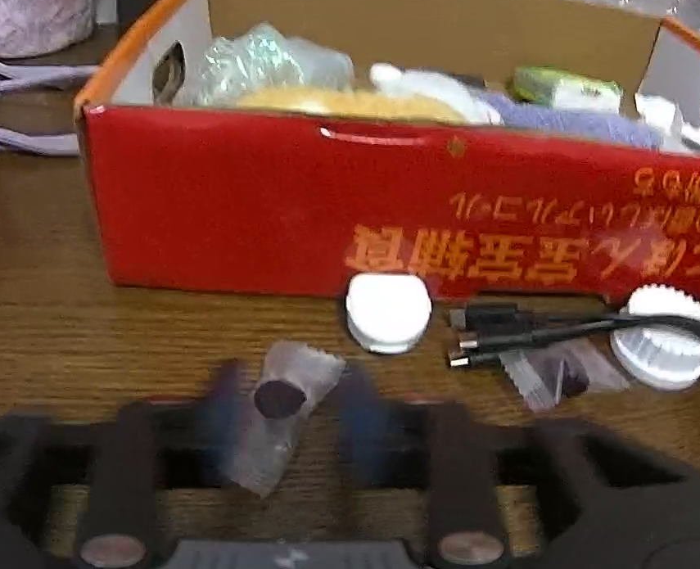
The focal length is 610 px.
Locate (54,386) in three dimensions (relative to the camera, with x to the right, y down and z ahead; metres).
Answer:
(-0.094, 0.035, 0.179)

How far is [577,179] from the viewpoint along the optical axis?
18.4cm

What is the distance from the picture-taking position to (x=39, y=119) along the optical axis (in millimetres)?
321

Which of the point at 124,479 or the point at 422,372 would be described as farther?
the point at 422,372

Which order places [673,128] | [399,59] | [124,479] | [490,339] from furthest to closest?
[399,59] > [673,128] > [490,339] > [124,479]

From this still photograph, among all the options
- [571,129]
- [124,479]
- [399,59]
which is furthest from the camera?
[399,59]

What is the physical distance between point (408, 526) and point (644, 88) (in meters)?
0.379

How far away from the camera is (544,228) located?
20.1 cm

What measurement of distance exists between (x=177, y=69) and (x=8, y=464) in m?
0.257

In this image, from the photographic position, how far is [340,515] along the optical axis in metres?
0.158

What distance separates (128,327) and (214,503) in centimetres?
7.6

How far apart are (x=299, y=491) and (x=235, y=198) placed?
0.092 m

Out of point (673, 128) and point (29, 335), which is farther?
point (673, 128)

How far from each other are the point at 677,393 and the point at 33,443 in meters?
0.206

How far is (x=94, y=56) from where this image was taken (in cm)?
40.8

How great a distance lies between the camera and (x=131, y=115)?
171 mm

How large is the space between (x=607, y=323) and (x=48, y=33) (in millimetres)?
427

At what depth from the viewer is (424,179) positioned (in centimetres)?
18.5

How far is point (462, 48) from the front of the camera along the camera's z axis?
385 mm

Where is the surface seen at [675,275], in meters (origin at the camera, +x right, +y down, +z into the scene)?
(0.132, -0.001, 0.223)

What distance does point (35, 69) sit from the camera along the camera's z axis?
361 millimetres

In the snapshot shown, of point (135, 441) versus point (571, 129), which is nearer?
point (135, 441)

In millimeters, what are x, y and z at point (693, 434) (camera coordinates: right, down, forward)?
(120, 54, 185)
